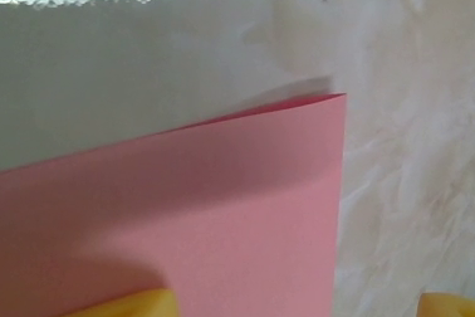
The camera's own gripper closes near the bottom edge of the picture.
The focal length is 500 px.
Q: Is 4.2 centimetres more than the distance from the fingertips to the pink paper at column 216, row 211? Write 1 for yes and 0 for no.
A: 1
